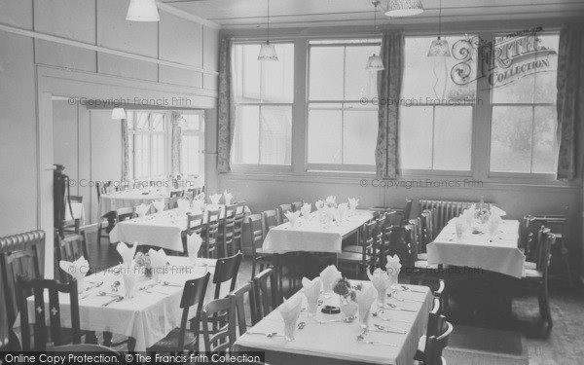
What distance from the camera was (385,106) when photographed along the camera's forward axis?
35.4 ft

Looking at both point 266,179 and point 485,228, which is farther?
point 266,179

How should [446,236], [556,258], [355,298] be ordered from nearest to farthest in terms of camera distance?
[355,298] → [446,236] → [556,258]

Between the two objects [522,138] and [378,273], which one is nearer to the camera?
[378,273]

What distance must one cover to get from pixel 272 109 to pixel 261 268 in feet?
12.8

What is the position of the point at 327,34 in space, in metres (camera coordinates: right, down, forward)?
(0.61, -2.55, 11.05)

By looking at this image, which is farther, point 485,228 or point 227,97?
point 227,97

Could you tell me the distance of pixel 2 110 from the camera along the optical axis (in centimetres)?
655

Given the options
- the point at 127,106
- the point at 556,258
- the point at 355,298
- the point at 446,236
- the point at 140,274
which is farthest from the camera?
the point at 127,106

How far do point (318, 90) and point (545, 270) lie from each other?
546 centimetres

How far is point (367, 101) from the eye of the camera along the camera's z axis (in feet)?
36.5

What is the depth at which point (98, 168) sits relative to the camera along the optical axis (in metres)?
13.8

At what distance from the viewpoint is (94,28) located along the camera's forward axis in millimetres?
8031

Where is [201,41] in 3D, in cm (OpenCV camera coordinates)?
(-154, -242, 1097)

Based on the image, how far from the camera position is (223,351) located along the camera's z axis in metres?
4.09

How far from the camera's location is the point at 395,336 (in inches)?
162

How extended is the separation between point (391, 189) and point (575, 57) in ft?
11.6

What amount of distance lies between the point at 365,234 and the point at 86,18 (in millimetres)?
4334

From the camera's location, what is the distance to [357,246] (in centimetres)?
912

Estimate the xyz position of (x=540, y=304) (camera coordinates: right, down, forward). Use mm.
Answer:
(2867, 1403, 7387)

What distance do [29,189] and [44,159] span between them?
0.39 m

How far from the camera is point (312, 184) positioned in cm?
1134

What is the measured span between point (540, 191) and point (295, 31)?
4897mm
